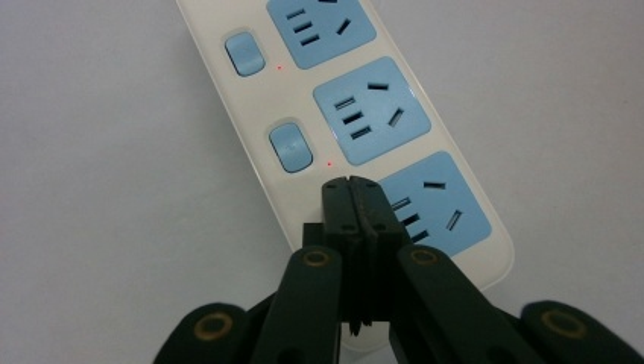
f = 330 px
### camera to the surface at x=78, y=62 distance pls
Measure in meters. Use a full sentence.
The picture puts the surface at x=78, y=62 at a depth of 0.158 meters.

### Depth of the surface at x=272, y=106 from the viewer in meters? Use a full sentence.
Looking through the camera, the surface at x=272, y=106 is about 0.123 meters away.

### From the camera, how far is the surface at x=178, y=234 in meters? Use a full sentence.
The distance from the camera to the surface at x=178, y=234 is 0.142 meters.

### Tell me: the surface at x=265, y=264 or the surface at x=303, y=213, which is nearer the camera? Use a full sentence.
Checking the surface at x=265, y=264 against the surface at x=303, y=213, the one with less depth is the surface at x=303, y=213.

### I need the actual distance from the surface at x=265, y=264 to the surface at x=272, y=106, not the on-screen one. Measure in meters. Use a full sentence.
As the crow flies, the surface at x=265, y=264 to the surface at x=272, y=106 is 0.066 meters.

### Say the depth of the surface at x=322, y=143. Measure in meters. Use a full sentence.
The camera depth at the surface at x=322, y=143 is 0.121 meters.

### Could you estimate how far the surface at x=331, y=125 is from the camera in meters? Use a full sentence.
The picture puts the surface at x=331, y=125 at a depth of 0.122 meters.

